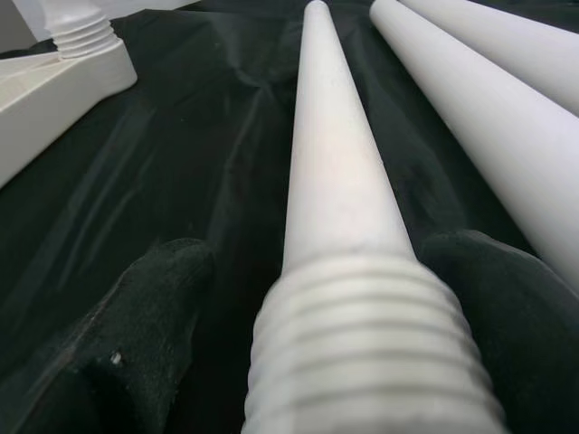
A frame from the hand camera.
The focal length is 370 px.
### Estimate how far from the lens pixel 507,325 is. Report lengths in cm. Answer in JSON.
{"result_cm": 6.5}

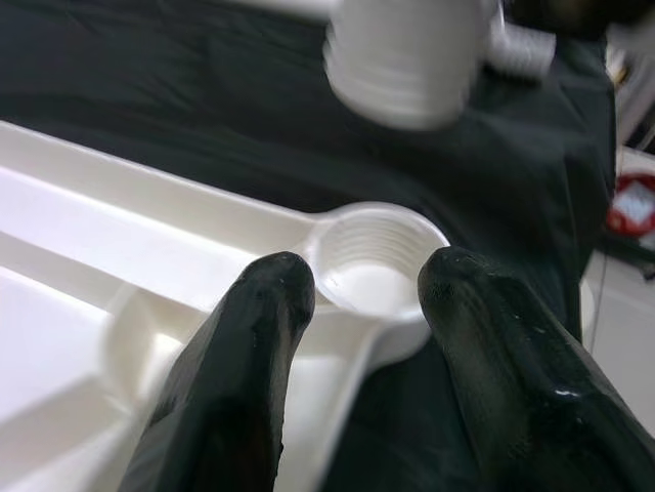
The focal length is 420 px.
### Estimate how far from the lens pixel 141,387 is. Report lengths in cm. Answer in JSON.
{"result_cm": 14.7}

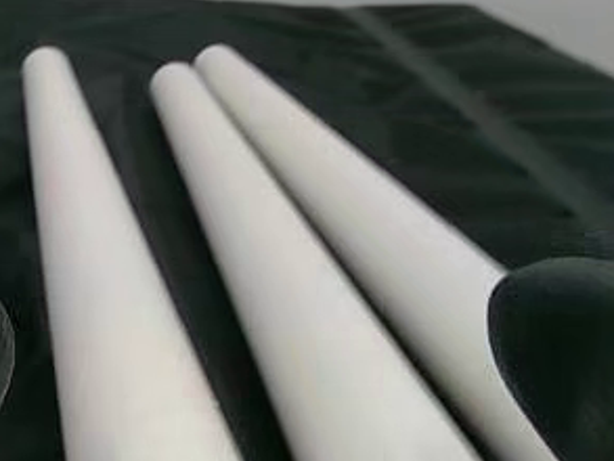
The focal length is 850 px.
### Estimate how far from the lens pixel 365,342 is. Report lengths in cm. Answer in JSON.
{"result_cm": 18.7}

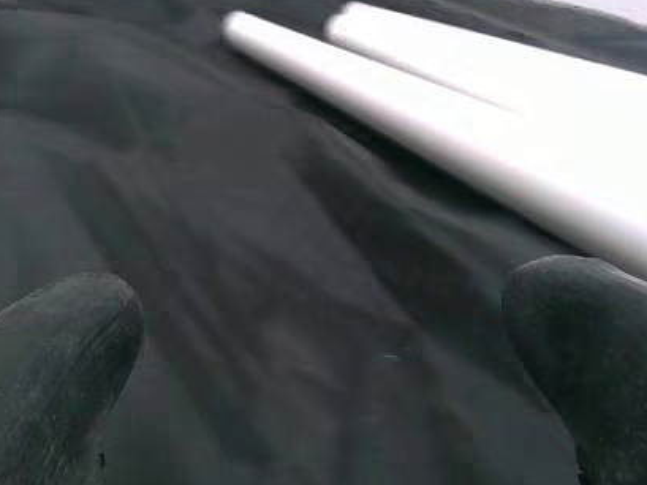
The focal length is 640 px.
### Estimate how far from the lens pixel 177,184 is. Report lengths in cm. Answer in JSON.
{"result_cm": 29.5}

